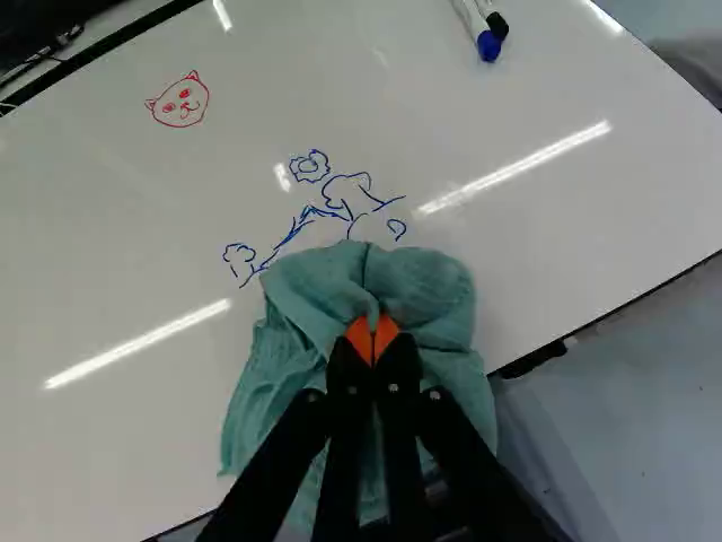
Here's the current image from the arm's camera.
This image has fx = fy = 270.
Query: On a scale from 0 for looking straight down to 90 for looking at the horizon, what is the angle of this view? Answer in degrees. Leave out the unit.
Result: 20
